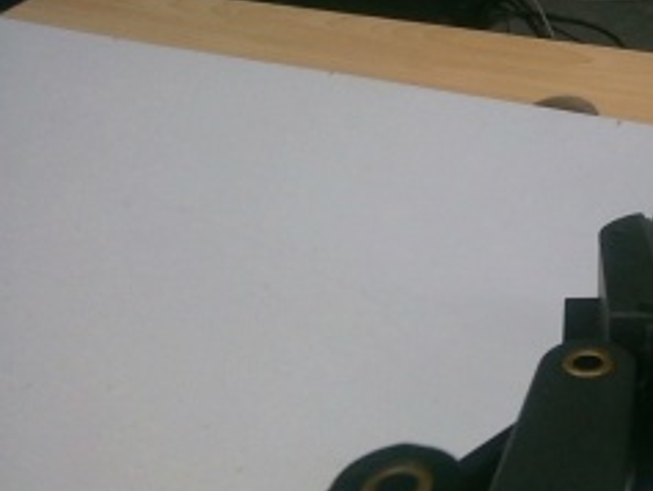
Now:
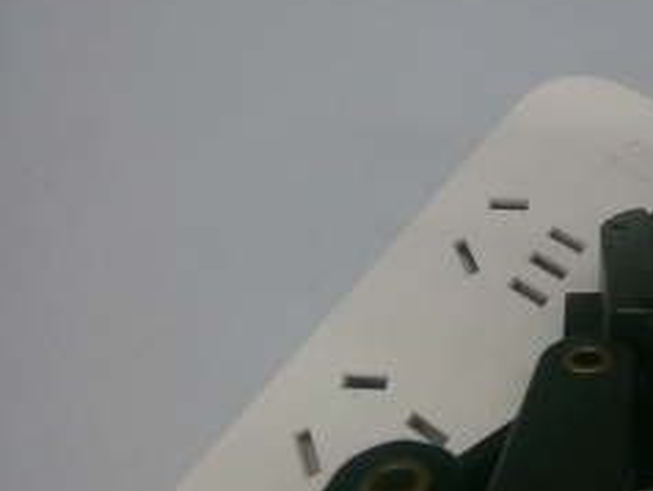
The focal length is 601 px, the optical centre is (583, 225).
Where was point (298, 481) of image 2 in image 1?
hidden
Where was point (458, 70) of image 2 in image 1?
hidden
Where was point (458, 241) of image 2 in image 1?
hidden
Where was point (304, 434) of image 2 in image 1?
hidden
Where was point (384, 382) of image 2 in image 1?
hidden
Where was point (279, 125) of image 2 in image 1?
[504, 268]
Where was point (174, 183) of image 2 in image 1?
[444, 301]
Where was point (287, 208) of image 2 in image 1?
[513, 319]
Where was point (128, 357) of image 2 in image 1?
[426, 402]
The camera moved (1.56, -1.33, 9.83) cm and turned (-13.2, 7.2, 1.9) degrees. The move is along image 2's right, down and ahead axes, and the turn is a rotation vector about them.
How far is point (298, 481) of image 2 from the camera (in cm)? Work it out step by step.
Match in image 1: hidden, so can't triangulate
Estimated depth ≈ 9.7 cm
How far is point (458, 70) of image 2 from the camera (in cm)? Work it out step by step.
Match in image 1: hidden, so can't triangulate
Estimated depth ≈ 18.1 cm
